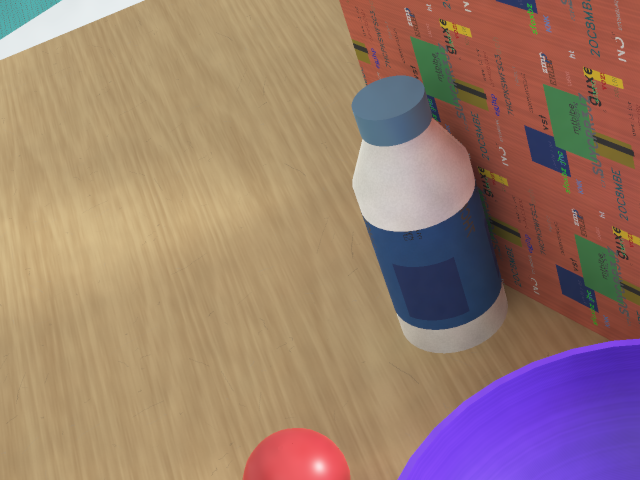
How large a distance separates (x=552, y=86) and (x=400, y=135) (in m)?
0.066

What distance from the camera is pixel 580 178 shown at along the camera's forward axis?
1.536ft

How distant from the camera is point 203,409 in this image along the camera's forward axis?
565 millimetres

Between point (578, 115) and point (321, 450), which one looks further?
point (321, 450)

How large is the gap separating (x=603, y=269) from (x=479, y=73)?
0.094 metres

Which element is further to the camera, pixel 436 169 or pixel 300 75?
pixel 300 75

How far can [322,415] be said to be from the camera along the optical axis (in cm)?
54.0

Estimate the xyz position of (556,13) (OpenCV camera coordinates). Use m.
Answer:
(0.081, -0.077, 0.420)

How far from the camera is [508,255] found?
1.802 ft

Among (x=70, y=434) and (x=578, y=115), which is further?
(x=70, y=434)

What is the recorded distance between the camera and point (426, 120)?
1.603 feet

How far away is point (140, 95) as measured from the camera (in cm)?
80.3

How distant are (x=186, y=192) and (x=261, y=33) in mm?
165

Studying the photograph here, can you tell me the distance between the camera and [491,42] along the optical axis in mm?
460

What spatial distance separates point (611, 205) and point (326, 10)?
0.395m

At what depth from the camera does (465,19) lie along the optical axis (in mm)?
465

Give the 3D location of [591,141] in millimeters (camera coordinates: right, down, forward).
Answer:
(99, -36, 448)
